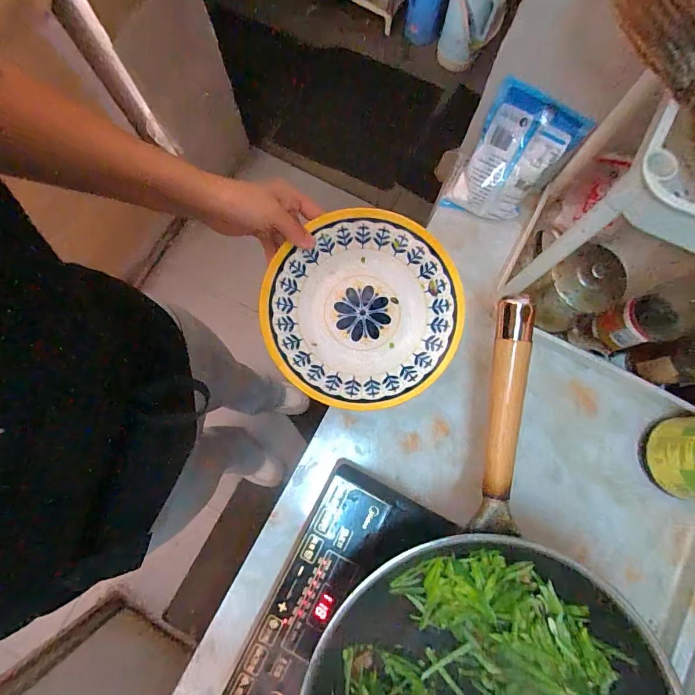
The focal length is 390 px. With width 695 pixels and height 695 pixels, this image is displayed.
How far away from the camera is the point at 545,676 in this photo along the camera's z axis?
0.379 m

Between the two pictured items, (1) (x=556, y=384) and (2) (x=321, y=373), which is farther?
(1) (x=556, y=384)

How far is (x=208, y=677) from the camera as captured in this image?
455mm

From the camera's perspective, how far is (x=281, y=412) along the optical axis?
117.8 cm

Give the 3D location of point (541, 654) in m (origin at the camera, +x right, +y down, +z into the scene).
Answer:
(0.187, 0.295, 0.376)

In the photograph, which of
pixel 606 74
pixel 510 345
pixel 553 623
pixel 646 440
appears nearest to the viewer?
pixel 510 345

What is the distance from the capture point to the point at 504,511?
1.241 feet

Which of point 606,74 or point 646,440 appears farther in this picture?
point 606,74

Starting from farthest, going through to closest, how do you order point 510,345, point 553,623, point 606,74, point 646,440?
1. point 606,74
2. point 646,440
3. point 553,623
4. point 510,345

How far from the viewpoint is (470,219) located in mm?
568

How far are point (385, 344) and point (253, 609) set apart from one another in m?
0.366

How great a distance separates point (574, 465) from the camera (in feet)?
1.625

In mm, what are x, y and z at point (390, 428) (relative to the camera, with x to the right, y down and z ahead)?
(58, 108, 523)

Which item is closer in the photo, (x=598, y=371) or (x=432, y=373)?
(x=432, y=373)

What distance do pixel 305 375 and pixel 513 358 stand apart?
0.639 feet

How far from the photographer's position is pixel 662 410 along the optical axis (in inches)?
19.59

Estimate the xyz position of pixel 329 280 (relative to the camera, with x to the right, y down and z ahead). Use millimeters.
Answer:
(-19, -71, 411)

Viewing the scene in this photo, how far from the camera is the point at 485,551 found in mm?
403

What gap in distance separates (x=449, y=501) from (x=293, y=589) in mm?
213

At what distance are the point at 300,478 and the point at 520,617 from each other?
0.904 ft

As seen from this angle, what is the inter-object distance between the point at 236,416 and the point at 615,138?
3.353 ft

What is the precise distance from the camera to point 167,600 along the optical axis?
112.2 cm

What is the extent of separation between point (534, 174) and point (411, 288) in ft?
0.852
